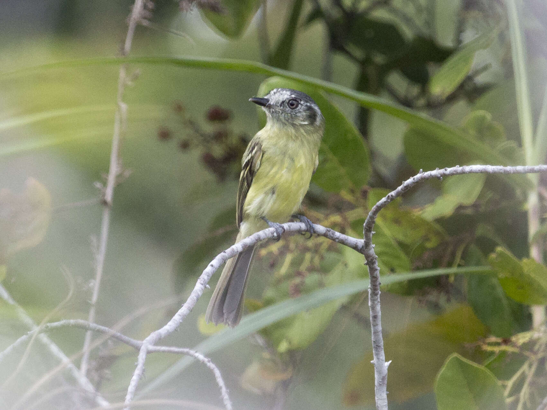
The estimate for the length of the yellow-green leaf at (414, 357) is nine centimetres.
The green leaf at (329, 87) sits forty-three centimetres from the camera.
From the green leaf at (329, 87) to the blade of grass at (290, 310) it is twelve centimetres.
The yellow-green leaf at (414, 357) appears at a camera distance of forty-six centimetres.
